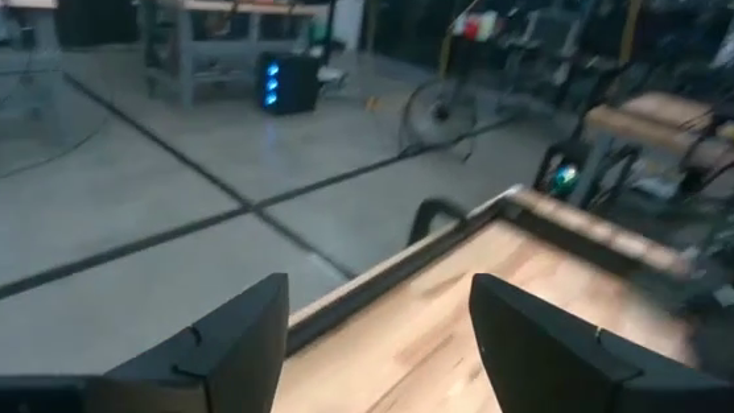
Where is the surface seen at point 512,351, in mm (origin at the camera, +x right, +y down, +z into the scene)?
(29, 29, 86)

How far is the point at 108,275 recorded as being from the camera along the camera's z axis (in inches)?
66.05

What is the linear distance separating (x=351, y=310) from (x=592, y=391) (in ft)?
1.507

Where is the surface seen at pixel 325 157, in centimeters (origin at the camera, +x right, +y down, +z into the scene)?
(-29.9, -34.5, 304.4)

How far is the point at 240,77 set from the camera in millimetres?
3576

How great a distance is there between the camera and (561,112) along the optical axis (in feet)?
14.430

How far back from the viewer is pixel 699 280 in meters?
0.667

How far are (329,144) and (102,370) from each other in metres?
2.250

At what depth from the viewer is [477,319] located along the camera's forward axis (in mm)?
103

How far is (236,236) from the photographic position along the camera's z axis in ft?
6.719

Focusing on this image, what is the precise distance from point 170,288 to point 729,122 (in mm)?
2123

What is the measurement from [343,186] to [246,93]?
1.810 meters

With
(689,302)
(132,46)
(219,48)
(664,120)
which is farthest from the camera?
(132,46)

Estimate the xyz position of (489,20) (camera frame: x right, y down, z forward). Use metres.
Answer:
(1.092, -1.671, 3.921)

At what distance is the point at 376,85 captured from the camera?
188.81 inches

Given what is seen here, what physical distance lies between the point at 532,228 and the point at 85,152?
8.799 feet

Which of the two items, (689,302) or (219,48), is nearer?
(689,302)

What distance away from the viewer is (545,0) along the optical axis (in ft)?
13.276

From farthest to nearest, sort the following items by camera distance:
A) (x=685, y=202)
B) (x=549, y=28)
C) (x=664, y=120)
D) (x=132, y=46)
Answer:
(x=132, y=46) → (x=549, y=28) → (x=685, y=202) → (x=664, y=120)

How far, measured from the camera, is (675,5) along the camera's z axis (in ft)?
11.566

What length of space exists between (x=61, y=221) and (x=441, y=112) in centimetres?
253.0

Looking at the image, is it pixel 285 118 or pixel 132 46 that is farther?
pixel 132 46

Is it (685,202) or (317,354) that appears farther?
(685,202)
